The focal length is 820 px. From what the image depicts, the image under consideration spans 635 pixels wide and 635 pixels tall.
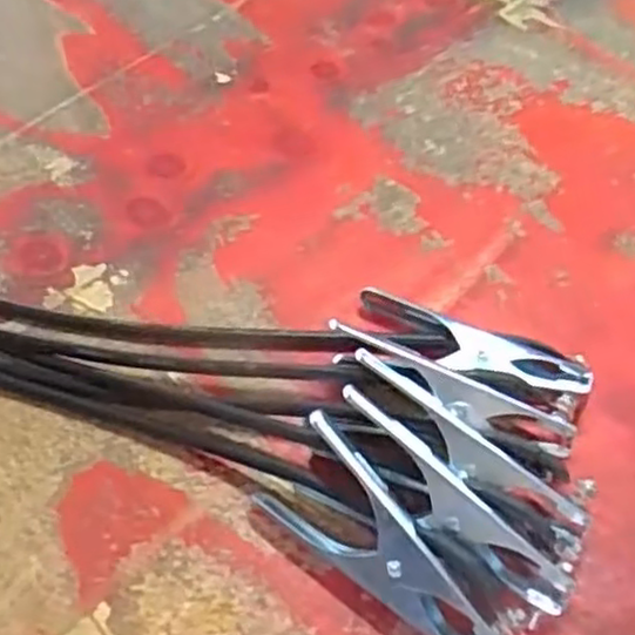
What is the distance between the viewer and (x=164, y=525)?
1.387ft

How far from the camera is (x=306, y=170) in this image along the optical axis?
0.599 m

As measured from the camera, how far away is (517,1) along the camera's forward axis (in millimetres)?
733

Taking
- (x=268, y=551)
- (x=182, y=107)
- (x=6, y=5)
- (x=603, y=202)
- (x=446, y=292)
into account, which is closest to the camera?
(x=268, y=551)

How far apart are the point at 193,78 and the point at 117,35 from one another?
0.095m

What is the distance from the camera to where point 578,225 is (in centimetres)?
56.4

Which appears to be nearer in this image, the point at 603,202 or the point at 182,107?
the point at 603,202

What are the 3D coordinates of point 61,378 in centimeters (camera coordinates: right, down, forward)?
(-15.1, 3.6, 47.1)

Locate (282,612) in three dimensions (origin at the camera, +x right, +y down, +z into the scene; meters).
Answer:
(-0.017, 0.143, 0.397)

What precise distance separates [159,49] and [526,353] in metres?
0.422

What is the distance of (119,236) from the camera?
554mm

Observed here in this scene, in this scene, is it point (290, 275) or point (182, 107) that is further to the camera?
point (182, 107)

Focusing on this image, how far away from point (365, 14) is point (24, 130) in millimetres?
312

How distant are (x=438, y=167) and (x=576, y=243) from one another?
4.40 inches

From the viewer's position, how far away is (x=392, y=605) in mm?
388

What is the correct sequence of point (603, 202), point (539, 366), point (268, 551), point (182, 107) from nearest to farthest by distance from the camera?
1. point (268, 551)
2. point (539, 366)
3. point (603, 202)
4. point (182, 107)

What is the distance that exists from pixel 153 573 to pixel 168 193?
28.3cm

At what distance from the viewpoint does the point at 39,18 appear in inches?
28.57

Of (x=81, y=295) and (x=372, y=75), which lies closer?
(x=81, y=295)

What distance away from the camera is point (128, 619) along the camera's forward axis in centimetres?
39.2

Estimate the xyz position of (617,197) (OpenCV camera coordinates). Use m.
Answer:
(0.204, -0.082, 0.577)

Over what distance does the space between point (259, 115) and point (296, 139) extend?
3.9 centimetres

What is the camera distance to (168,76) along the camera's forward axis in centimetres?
67.3
